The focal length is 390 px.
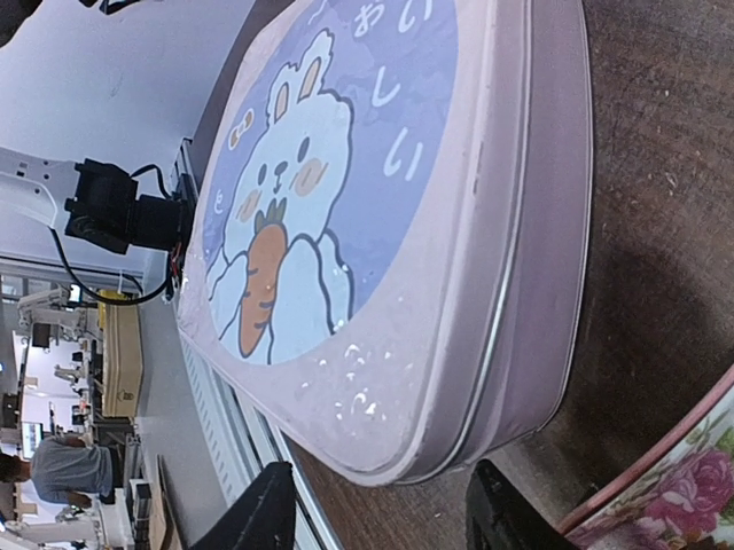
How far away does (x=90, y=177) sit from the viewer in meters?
0.33

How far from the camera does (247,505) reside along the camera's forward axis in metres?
0.07

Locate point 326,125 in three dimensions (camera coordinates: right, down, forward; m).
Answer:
(-0.014, -0.046, 0.116)

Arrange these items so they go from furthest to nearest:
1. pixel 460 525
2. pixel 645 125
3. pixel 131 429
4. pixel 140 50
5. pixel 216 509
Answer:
pixel 131 429, pixel 140 50, pixel 216 509, pixel 460 525, pixel 645 125

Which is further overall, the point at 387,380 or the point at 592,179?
the point at 592,179

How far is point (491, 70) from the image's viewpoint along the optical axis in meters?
0.07

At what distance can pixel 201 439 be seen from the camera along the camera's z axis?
333 mm

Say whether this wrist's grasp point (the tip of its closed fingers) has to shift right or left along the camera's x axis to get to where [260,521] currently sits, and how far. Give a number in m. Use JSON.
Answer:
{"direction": "left", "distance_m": 0.025}

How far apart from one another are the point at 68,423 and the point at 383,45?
12.699 ft

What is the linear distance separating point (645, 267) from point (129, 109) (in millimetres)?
642

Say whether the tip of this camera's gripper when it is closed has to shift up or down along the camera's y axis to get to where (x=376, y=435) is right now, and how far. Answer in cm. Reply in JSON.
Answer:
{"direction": "up", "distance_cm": 2.2}

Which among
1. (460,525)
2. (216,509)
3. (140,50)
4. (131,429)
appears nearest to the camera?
(460,525)

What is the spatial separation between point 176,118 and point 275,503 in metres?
0.61

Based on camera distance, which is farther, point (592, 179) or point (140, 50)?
point (140, 50)

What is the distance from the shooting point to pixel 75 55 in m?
0.38

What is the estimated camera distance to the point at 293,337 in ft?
0.34

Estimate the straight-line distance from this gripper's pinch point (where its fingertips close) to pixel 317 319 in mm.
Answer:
46

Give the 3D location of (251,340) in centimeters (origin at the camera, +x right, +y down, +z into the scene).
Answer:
(-3.9, 2.2, 12.1)

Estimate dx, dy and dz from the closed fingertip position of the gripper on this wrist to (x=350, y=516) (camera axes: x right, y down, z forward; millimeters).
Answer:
(-13, 70, 80)

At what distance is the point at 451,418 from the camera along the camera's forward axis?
67mm

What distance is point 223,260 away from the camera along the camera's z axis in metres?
0.16

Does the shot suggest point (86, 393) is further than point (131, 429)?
Yes

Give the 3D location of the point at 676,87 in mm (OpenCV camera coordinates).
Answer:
(96, -58, 87)

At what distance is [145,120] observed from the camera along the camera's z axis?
1.651ft

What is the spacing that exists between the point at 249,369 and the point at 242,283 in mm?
34

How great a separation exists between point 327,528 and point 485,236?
0.19 meters

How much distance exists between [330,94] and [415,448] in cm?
10.7
